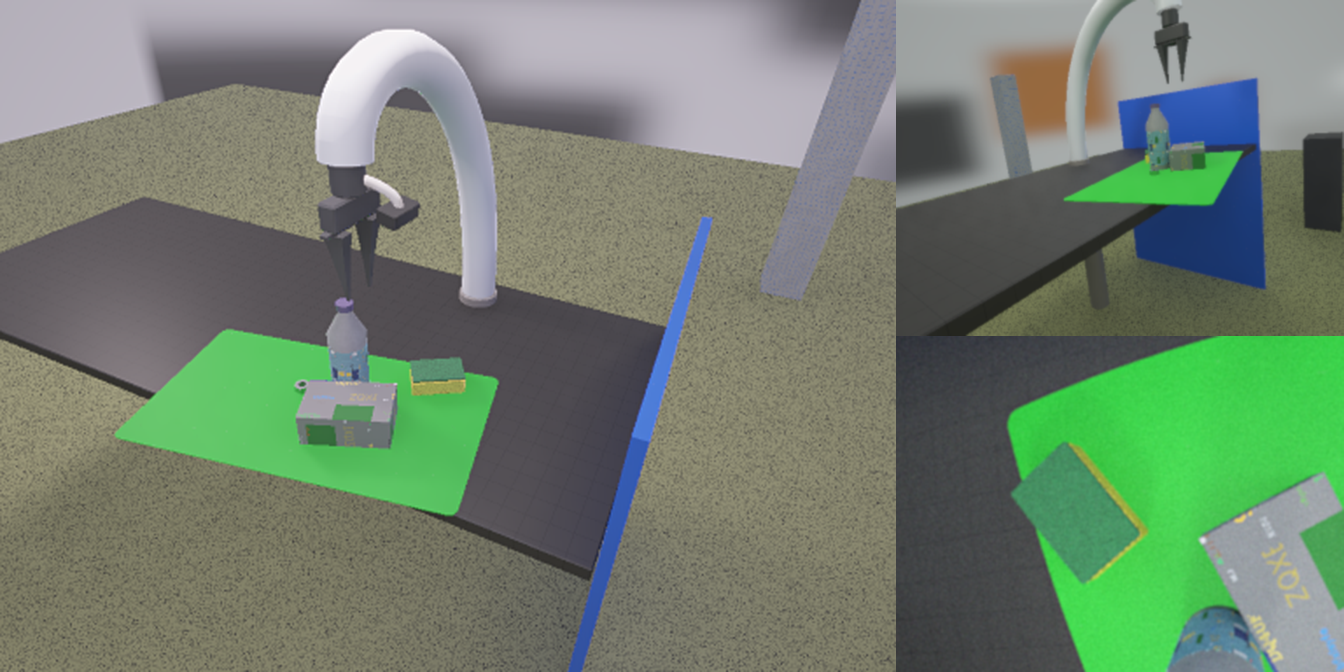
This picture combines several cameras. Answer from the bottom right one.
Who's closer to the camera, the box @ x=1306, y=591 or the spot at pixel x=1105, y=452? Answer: The nearer one is the box @ x=1306, y=591.
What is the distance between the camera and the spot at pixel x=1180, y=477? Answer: I'd say 38.5 centimeters.
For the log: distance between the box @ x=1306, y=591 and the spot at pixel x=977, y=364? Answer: Close to 37.2 centimeters.
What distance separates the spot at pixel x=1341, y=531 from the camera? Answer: Approximately 29.5 centimeters.
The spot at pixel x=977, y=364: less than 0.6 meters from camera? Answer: yes
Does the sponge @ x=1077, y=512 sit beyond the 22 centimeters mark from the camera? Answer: yes
